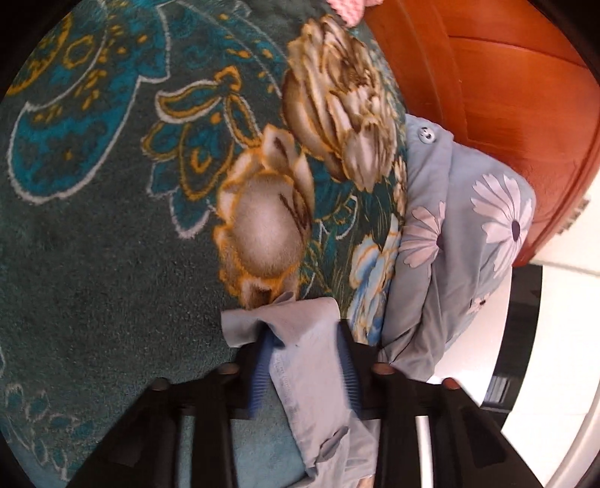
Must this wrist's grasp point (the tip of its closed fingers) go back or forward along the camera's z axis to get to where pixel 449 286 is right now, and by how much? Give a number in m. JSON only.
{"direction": "forward", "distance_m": 0.178}

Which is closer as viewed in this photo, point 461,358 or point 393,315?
point 393,315

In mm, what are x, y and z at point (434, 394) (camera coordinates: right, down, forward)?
(50, 51, 66)

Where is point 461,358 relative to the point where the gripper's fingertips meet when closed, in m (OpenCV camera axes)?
(1.094, 0.640, 1.065)

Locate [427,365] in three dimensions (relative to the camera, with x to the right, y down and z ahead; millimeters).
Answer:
(226, 188, 337)

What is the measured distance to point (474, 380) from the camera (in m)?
1.11

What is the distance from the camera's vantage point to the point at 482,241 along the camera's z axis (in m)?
0.29

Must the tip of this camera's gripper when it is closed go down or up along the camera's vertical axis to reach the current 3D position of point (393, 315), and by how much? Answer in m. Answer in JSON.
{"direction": "down", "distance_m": 0.051}

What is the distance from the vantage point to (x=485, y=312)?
3.765 feet

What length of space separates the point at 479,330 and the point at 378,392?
164.6 cm

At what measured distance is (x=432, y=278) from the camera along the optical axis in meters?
0.32

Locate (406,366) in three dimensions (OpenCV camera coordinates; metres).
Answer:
(0.179, 0.181, 0.334)

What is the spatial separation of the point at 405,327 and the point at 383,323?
0.04 meters

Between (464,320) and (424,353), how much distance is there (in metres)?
0.10

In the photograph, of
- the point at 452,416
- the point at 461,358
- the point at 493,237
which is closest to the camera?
the point at 452,416

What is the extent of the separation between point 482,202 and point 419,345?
0.876 ft

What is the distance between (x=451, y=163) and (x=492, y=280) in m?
0.22

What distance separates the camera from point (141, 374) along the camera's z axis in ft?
0.29

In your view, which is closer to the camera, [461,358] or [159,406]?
[159,406]

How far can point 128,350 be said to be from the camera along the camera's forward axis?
0.08 meters

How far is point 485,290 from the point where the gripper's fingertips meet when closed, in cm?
36.0

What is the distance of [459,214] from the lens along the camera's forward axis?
12.08 inches

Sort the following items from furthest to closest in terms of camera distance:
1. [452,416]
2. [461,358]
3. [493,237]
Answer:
[461,358], [493,237], [452,416]

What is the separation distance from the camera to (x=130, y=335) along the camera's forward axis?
86 millimetres

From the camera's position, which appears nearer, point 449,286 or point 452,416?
point 452,416

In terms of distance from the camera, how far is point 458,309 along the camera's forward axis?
30.9 cm

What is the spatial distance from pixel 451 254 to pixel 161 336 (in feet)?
1.23
